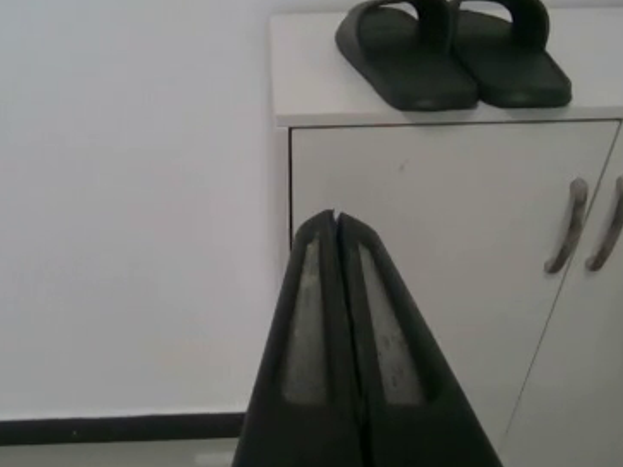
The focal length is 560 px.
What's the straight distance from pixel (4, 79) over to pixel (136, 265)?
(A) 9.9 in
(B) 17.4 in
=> A
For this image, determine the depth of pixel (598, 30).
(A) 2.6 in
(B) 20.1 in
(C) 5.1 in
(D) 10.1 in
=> B
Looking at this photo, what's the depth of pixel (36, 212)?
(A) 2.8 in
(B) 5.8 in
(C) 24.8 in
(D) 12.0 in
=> C
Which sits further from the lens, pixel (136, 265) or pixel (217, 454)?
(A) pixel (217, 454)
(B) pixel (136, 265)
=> A
